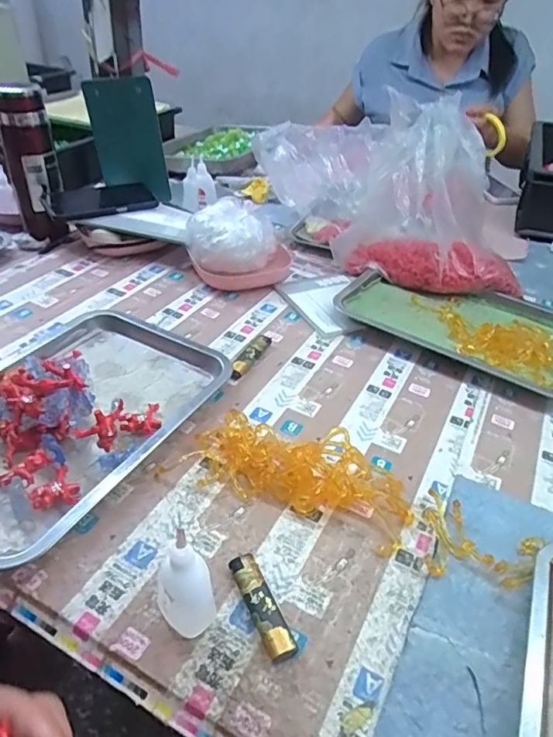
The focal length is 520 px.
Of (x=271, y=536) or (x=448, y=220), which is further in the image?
(x=448, y=220)

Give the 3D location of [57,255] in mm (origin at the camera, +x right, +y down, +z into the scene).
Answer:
(-330, -170, 785)

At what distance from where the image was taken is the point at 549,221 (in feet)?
3.044

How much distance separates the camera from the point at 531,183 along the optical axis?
87.8 centimetres

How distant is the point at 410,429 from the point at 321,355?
14.6 centimetres

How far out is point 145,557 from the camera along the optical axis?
405mm

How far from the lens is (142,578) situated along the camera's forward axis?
1.279ft

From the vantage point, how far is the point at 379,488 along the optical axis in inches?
18.25

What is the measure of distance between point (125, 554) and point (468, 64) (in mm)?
1257

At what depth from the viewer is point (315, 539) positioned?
0.428m

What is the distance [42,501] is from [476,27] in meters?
1.207

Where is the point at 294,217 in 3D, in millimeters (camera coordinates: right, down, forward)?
(33, -272, 934)

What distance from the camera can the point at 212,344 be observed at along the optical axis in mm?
624

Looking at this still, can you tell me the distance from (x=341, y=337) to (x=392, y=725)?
0.424 meters

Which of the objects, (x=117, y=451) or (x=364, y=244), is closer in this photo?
(x=117, y=451)

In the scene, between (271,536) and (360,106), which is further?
(360,106)

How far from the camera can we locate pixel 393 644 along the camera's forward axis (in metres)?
0.364

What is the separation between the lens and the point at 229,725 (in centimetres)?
32.1

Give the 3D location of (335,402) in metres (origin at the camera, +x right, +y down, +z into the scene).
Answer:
(0.064, 0.036, 0.561)

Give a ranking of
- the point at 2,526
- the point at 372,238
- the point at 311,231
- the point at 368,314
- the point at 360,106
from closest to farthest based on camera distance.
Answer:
1. the point at 2,526
2. the point at 368,314
3. the point at 372,238
4. the point at 311,231
5. the point at 360,106

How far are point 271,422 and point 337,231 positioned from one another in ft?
1.326

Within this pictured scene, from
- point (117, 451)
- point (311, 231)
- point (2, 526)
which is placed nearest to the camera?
point (2, 526)

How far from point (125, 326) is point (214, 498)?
27.6cm
